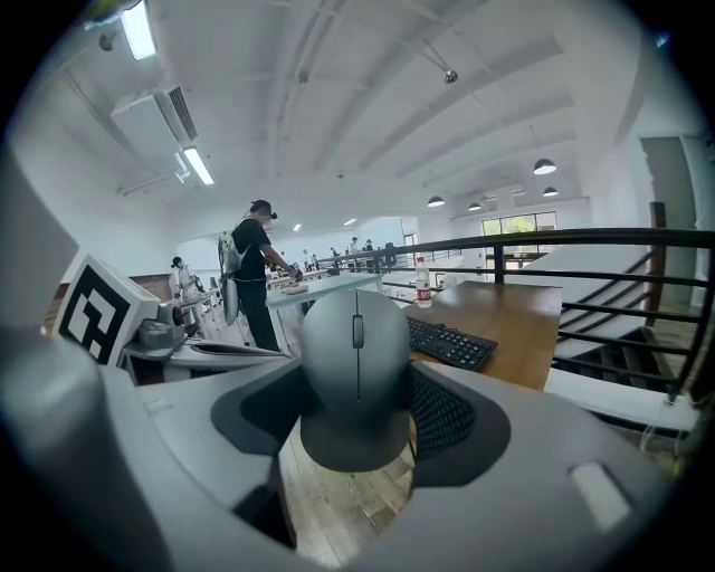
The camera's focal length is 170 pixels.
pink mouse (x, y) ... no pink mouse in view
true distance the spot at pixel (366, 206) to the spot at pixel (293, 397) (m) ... 5.4
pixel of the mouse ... (356, 364)
